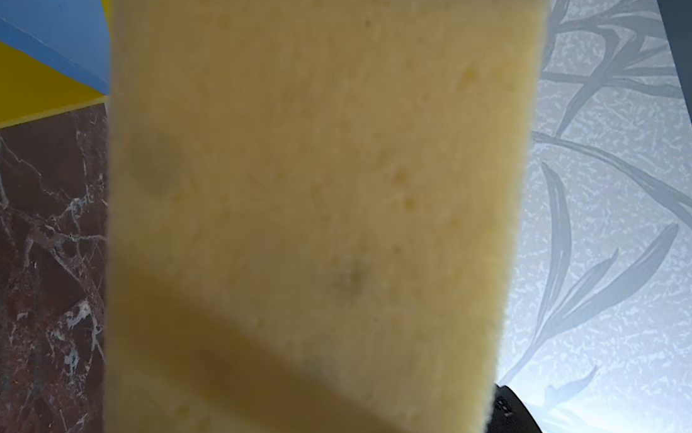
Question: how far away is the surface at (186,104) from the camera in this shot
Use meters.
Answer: The camera is 0.064 m from the surface at (186,104).

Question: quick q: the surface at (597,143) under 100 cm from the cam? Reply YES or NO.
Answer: YES.

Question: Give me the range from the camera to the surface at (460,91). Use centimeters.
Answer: I'd say 7.1 cm.

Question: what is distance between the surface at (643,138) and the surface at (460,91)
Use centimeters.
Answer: About 85.1 cm.

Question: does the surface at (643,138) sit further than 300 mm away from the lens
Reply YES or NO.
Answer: YES.

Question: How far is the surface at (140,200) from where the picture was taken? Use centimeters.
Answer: I'd estimate 6.5 cm.

